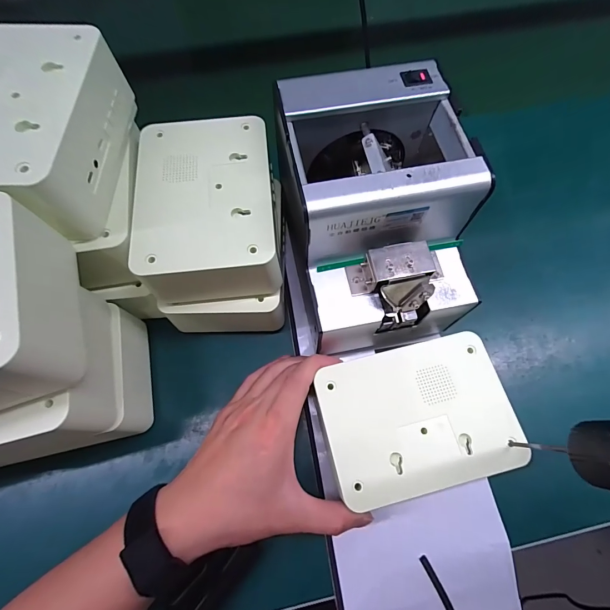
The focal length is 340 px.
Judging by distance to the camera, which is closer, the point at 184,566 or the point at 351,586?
the point at 184,566

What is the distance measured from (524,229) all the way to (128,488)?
461mm

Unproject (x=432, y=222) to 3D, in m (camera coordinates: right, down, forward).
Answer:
(0.102, -0.066, 0.275)

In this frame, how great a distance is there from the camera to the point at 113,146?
0.826 ft

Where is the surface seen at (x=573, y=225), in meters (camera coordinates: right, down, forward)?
(0.293, -0.087, 0.374)

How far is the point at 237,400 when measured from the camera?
0.910ft

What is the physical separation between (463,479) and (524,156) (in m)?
0.38

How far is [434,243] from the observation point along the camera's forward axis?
27.6 cm

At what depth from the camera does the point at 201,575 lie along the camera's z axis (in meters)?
0.23

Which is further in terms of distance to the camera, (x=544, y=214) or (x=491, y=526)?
(x=544, y=214)

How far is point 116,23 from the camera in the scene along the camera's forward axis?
658mm

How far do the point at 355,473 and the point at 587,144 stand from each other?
1.556 ft

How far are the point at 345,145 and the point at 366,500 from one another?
27.3cm

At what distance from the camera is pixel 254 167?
26.6cm

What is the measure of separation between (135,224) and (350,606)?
324 mm

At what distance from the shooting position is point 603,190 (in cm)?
39.2

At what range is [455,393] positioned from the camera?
0.853ft

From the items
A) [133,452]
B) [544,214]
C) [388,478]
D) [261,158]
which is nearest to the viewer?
[388,478]

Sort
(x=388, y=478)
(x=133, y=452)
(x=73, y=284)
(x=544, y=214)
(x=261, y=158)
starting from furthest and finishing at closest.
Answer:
1. (x=544, y=214)
2. (x=133, y=452)
3. (x=261, y=158)
4. (x=388, y=478)
5. (x=73, y=284)

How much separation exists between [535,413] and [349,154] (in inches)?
11.12

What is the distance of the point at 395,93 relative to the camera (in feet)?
0.82

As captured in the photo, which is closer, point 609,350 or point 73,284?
point 73,284

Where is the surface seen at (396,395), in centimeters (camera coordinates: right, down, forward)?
(7.0, 6.9, 26.2)
